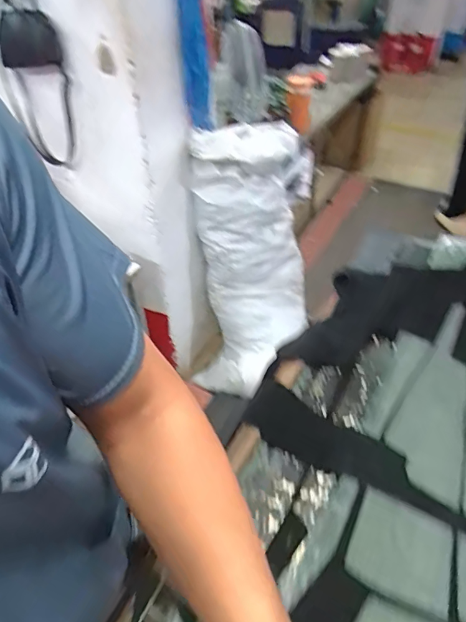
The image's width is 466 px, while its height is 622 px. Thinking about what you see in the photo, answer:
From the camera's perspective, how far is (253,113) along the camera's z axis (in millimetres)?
1905

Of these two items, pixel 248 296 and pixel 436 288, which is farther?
pixel 248 296

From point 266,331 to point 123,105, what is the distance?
96.6cm

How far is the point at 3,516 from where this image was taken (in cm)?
22.8

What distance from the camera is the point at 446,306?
79.0cm

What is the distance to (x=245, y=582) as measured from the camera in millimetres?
310

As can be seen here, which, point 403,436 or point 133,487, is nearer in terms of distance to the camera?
point 133,487

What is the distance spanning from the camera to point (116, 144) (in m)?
1.40

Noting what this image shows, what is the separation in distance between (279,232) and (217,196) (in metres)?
0.28

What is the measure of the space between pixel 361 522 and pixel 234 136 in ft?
4.49

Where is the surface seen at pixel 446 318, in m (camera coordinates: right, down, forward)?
(0.360, 0.012, 0.763)

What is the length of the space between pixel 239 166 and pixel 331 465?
1.22 m

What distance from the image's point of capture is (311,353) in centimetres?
75.8

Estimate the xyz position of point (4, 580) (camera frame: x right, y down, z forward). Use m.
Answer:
(-0.123, 0.145, 0.243)

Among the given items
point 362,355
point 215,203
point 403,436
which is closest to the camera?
point 403,436

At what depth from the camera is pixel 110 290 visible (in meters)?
0.31

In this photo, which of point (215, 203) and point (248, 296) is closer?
point (215, 203)

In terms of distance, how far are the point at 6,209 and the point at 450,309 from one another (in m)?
0.73

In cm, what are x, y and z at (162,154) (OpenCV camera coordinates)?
(-22.1, -48.9, 141.0)

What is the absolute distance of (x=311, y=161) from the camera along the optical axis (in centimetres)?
257.7

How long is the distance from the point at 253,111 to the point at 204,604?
1901mm

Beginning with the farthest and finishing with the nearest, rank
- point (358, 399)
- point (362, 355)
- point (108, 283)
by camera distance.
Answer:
point (362, 355)
point (358, 399)
point (108, 283)

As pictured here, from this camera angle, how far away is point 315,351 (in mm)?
757
